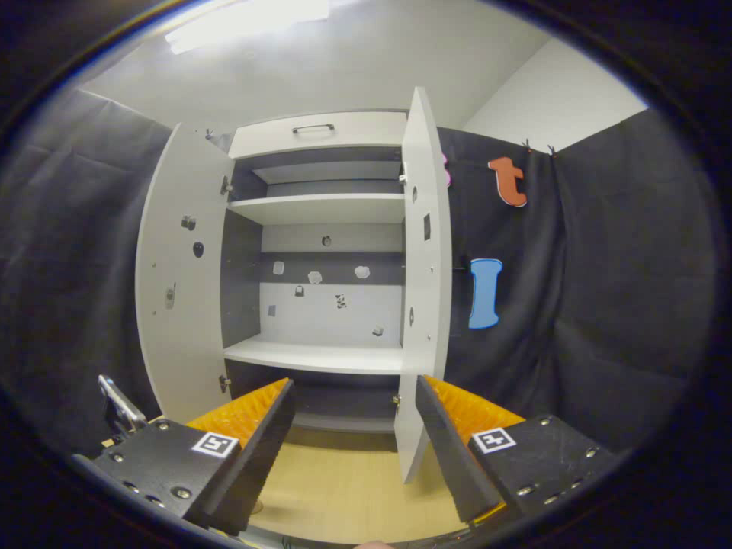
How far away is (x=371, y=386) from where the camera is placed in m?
0.832

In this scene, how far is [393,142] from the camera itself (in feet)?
1.768

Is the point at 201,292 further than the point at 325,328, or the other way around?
the point at 325,328

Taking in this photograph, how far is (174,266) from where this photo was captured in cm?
36.5

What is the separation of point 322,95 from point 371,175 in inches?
66.25

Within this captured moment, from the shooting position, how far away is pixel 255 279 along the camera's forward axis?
0.763 m

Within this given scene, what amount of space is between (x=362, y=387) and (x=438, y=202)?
32.01 inches

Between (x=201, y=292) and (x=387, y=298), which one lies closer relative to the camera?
(x=201, y=292)

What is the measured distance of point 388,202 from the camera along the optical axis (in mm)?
583

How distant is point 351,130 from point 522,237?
2.755 ft

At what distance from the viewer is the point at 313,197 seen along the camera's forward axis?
558 millimetres

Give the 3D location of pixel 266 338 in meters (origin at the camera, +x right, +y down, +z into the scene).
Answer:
(-0.340, 0.251, 0.762)

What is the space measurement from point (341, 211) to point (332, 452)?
0.786 metres

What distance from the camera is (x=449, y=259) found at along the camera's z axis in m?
0.277

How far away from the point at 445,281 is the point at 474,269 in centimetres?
71.1

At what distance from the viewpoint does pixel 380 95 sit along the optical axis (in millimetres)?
1600

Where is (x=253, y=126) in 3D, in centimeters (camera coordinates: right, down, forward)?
(-32.7, -50.9, 54.6)

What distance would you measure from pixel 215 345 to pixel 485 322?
958 mm

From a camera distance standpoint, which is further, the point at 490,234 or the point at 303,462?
the point at 490,234

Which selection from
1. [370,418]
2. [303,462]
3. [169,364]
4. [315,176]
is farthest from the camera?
[315,176]

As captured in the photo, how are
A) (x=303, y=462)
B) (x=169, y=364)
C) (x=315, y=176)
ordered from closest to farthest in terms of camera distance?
(x=169, y=364), (x=303, y=462), (x=315, y=176)

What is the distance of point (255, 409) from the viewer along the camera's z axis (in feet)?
0.325

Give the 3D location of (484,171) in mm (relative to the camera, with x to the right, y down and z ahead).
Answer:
(521, -510, 887)
